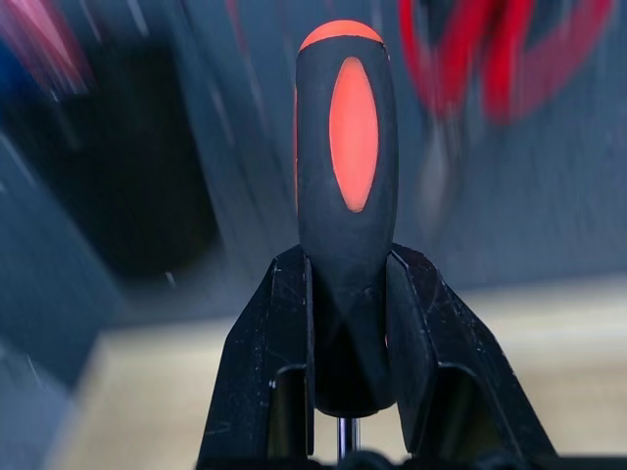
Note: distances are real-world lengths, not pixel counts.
Find the distance between the spot at [434, 48] and the spot at [359, 314]. Answer in a sentence.
Answer:
It's about 7.7 in.
Camera-wise, the spot at [431, 336] or the spot at [555, 273], which is closer? Answer in a sentence.
Answer:
The spot at [431, 336] is closest.
what is distance of the spot at [360, 364] to the camera
Answer in a sentence.
Answer:
Its depth is about 3.3 in.
Estimate the extra distance from the camera to the spot at [237, 280] compared with the spot at [278, 126]. Tell me briefly.
Answer:
Roughly 3.5 in.
